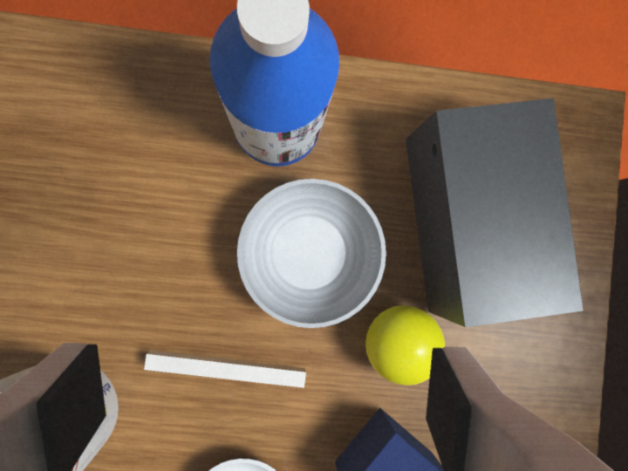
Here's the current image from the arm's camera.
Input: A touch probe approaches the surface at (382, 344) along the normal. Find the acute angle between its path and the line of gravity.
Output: 48°
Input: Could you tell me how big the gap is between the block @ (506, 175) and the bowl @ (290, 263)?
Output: 3.5cm
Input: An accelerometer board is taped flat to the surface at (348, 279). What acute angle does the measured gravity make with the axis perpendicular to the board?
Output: 44°
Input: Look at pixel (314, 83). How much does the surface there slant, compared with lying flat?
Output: 60°
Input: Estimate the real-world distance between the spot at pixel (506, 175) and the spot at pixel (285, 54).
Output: 17.3cm
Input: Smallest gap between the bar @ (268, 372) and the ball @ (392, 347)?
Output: 4.8cm
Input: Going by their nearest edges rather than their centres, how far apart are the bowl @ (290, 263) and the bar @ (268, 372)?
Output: 4.1cm
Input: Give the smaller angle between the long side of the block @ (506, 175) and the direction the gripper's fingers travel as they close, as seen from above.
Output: 82°
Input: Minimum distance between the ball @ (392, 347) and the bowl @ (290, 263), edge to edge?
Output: 1.6cm
